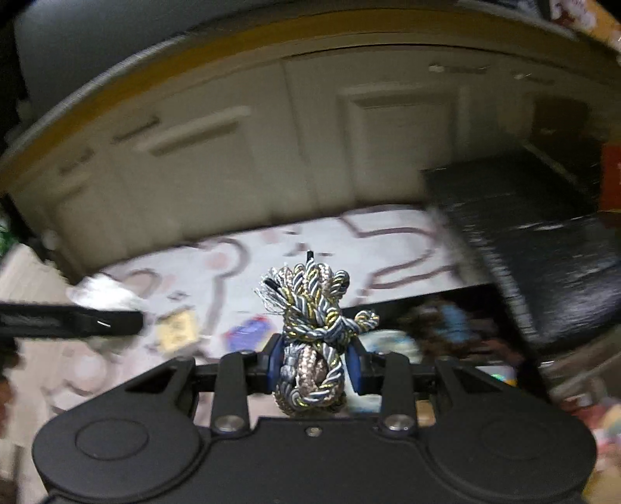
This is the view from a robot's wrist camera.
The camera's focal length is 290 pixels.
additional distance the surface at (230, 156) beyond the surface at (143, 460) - 400 mm
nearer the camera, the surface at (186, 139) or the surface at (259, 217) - The surface at (186, 139)
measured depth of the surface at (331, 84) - 364 mm
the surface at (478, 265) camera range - 305 mm
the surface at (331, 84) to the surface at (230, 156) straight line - 200 mm
